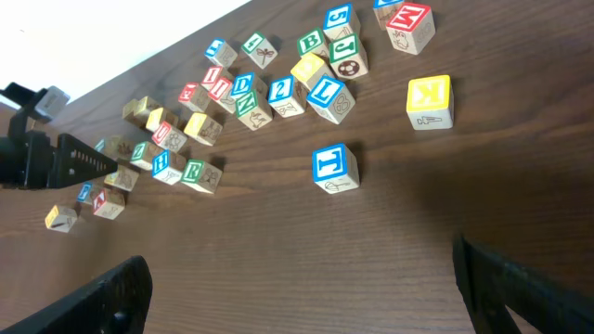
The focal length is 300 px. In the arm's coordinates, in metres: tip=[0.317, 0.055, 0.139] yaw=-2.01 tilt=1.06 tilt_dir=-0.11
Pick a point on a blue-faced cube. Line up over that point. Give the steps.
Blue-faced cube: at (335, 168)
Where the gripper would land: (403, 313)
Error right in the picture: about -0.027 m
Error up in the picture: about 0.105 m
Picture right, in the arm's axes = (cos(yaw), sin(yaw)) = (cos(-2.01), sin(-2.01)) = (-0.425, -0.905)
Picture up, in the arm's axes = (-sin(yaw), cos(yaw)) = (0.905, -0.425)
Move = error right * picture right + error up * picture up = -0.027 * (-0.425, -0.905) + 0.105 * (0.905, -0.425) = (0.106, -0.020) m
Goal = tip + move = (0.317, 0.055) + (0.106, -0.020) = (0.423, 0.035) m
Length of the move = sqrt(0.106^2 + (-0.020)^2) = 0.108 m
Lined up to begin with (within 0.02 m)? 0.108 >= 0.02, so no
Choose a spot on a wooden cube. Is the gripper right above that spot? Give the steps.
Wooden cube: at (430, 101)
Where the gripper would land: (403, 313)
Error right in the picture: about 0.053 m
Error up in the picture: about 0.139 m
Picture right, in the arm's axes = (cos(yaw), sin(yaw)) = (cos(-2.01), sin(-2.01)) = (-0.425, -0.905)
Picture up, in the arm's axes = (-sin(yaw), cos(yaw)) = (0.905, -0.425)
Move = error right * picture right + error up * picture up = 0.053 * (-0.425, -0.905) + 0.139 * (0.905, -0.425) = (0.103, -0.107) m
Goal = tip + move = (0.317, 0.055) + (0.103, -0.107) = (0.420, -0.052) m
Length of the move = sqrt(0.103^2 + (-0.107)^2) = 0.149 m
Lined up (within 0.02 m)? 0.149 >= 0.02, so no
